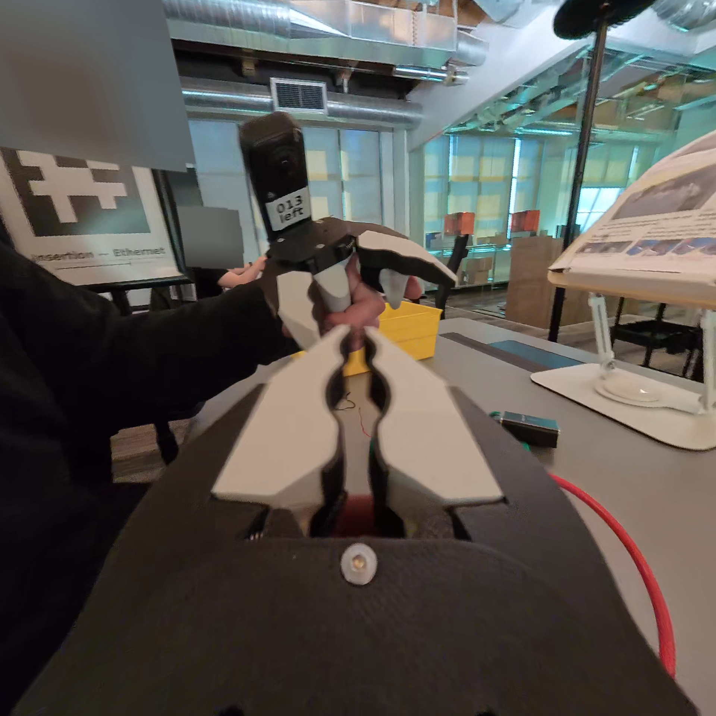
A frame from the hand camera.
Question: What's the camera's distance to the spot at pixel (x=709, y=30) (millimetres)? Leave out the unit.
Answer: 2615

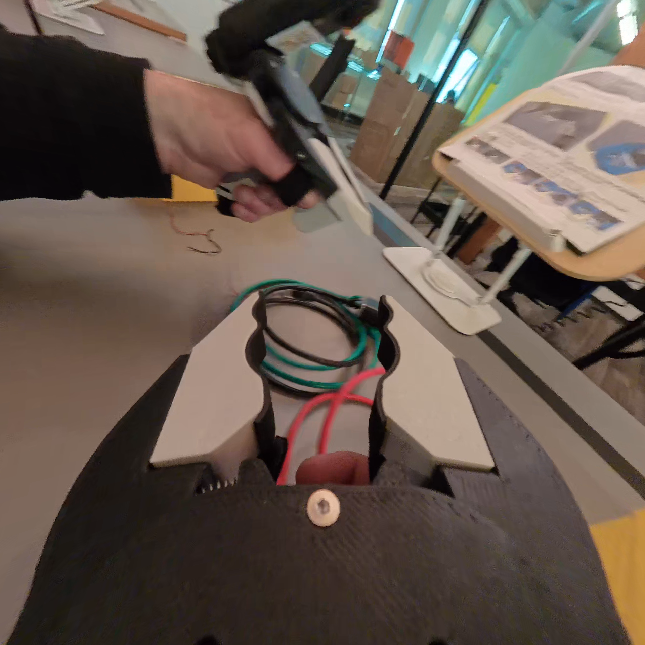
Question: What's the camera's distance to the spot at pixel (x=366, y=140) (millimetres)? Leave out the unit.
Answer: 3261

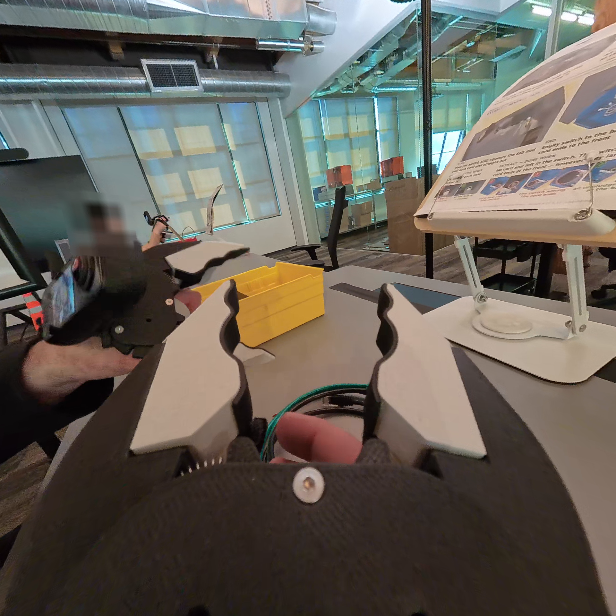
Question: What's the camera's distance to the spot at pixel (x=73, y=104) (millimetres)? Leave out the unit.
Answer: 3705

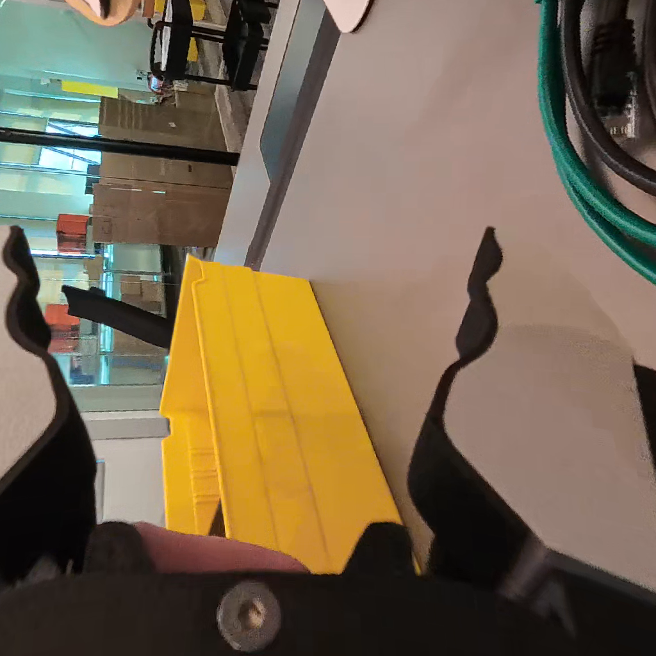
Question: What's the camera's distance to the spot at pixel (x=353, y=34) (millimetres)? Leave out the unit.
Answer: 354

